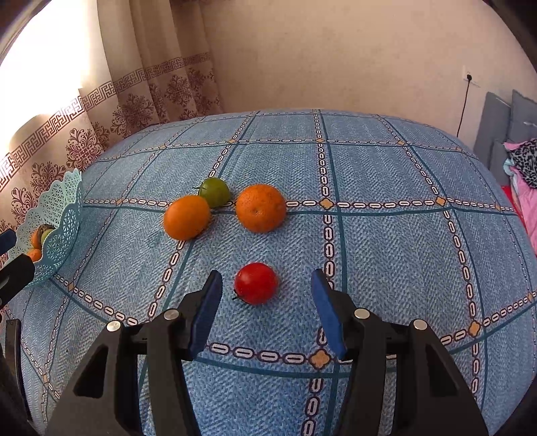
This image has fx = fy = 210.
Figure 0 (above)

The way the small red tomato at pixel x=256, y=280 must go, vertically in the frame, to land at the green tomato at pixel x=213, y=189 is up.
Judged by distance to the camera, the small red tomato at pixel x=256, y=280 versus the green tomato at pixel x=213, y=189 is closer.
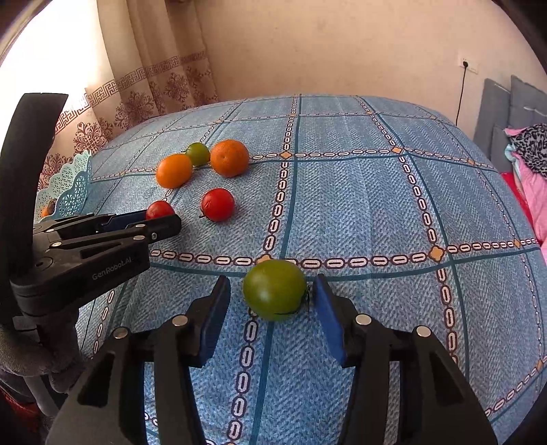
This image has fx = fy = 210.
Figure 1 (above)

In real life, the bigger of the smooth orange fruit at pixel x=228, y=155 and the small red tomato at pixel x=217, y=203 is the smooth orange fruit.
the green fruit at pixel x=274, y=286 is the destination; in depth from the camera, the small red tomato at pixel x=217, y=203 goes closer
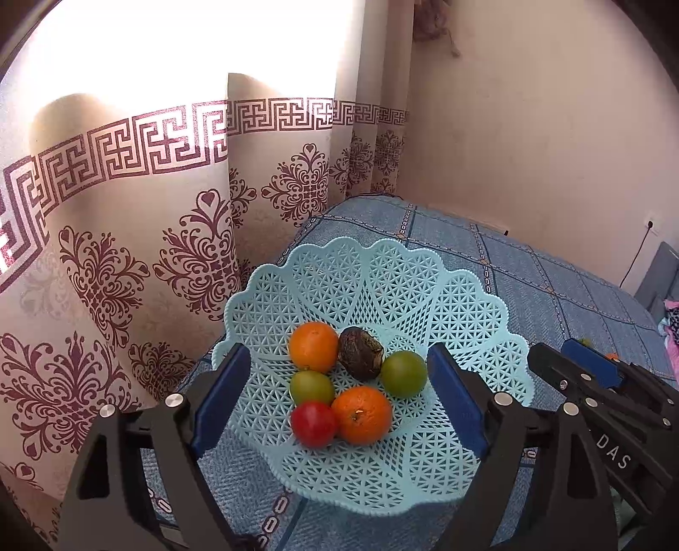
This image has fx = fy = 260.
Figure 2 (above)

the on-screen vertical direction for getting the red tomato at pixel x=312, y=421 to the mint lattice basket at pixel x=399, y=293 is up
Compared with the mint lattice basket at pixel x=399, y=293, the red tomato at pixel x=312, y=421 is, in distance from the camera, closer.
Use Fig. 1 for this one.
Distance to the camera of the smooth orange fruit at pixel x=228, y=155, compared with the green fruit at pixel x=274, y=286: farther.
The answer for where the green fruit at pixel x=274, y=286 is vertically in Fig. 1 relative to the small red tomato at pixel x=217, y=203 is down.
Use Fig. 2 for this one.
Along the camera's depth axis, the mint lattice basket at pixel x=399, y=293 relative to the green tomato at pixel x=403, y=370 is farther.
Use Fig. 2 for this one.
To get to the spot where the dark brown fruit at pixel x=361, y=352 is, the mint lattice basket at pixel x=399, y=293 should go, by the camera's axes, 1.7 inches to the left, 1.4 inches down and 2.8 inches back.
